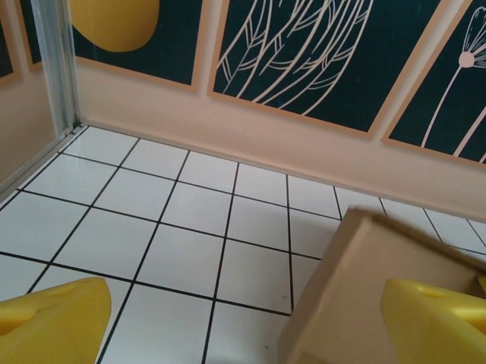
**How far away is the cardboard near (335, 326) from the hand's fingertips? Measure in millimeters. Roughly is fine. Write numbers in words.**
Two hundred nine millimetres.

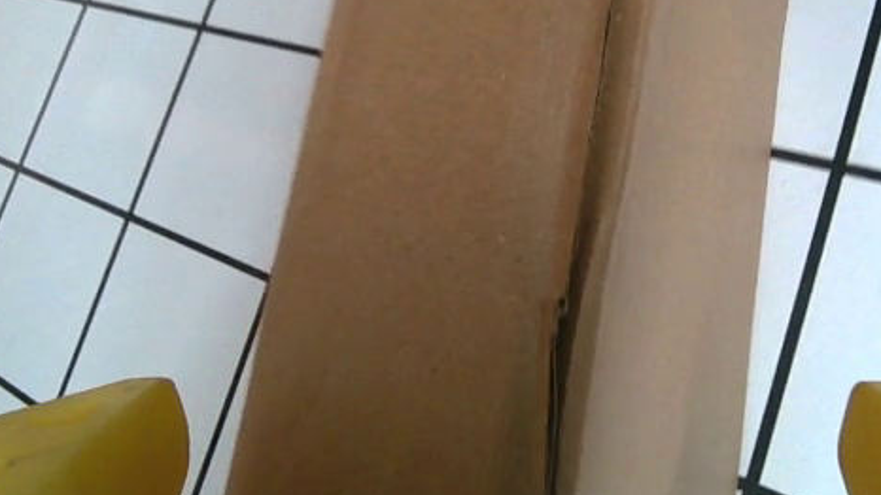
**How far away is the cardboard near (464, 199) from the hand's fingertips? Measure in millimeters. Roughly is fine. Write numbers in words.**
Twenty-eight millimetres.

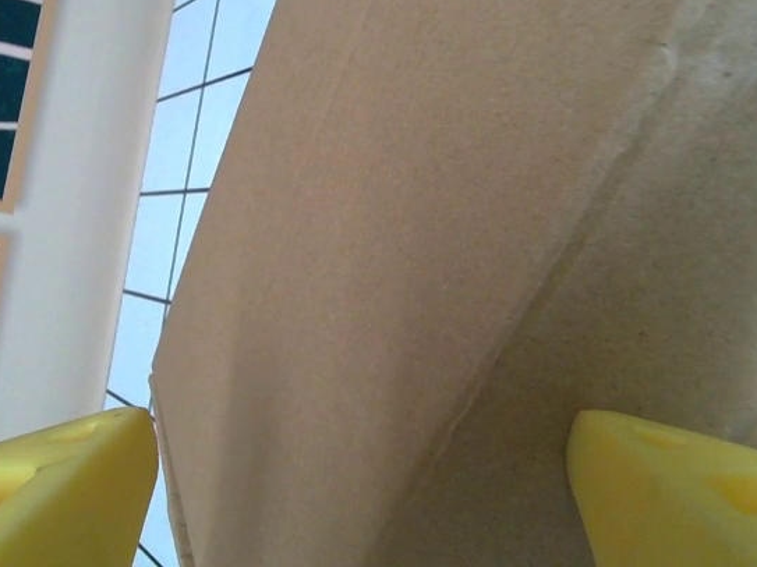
**How far away is the cardboard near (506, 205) from the hand's fingertips? Measure in millimeters. Roughly is fine. Write numbers in words.**
Forty-seven millimetres.

